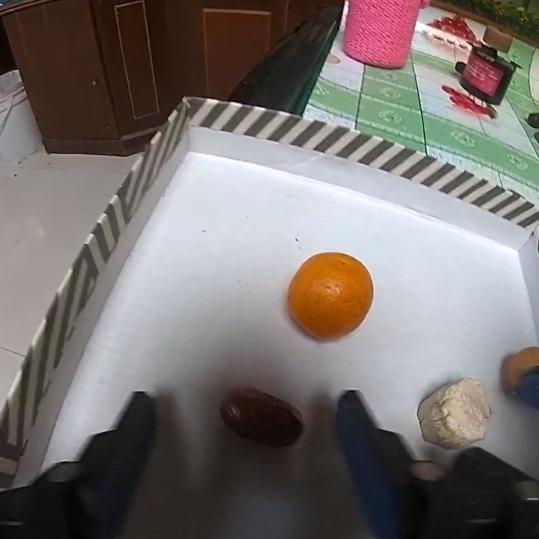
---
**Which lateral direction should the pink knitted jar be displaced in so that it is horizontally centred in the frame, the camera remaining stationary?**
left

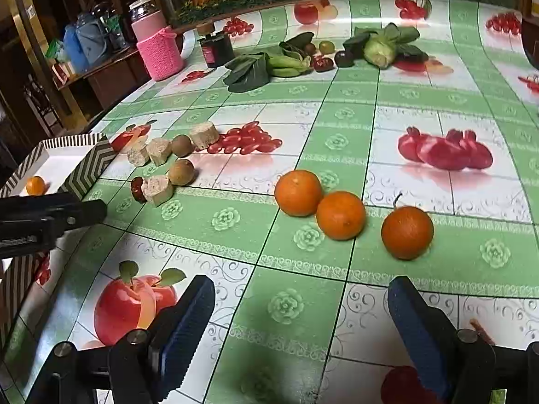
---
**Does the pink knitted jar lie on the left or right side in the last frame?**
left

